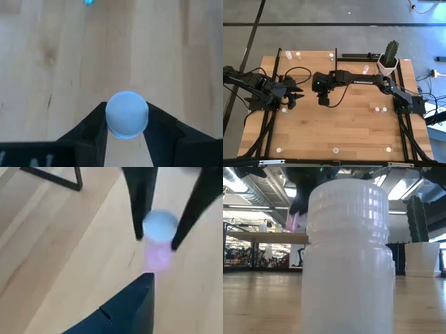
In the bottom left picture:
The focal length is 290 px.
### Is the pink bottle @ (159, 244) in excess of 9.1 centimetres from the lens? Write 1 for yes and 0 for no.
1

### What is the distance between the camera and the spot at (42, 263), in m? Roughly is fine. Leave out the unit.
0.40

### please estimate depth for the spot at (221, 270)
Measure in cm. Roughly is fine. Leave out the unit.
38

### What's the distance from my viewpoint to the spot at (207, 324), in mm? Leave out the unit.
353

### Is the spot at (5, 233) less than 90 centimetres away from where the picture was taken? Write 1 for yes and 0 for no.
1

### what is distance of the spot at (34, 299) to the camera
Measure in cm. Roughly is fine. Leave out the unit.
38

